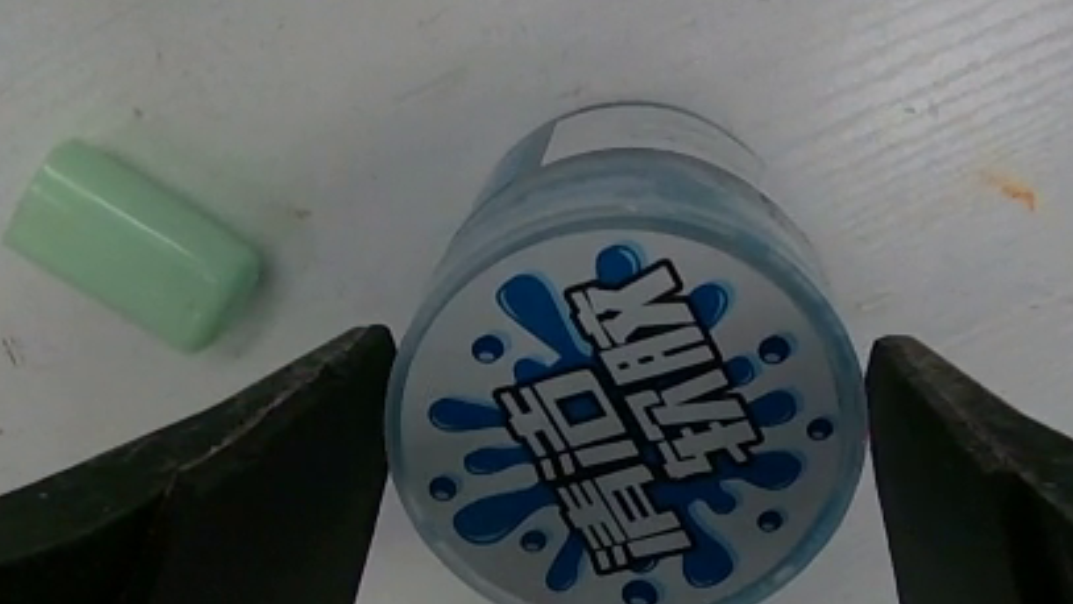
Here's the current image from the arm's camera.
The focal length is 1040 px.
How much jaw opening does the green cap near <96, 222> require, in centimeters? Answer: Roughly 2.3cm
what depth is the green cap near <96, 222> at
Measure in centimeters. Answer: Roughly 18.0cm
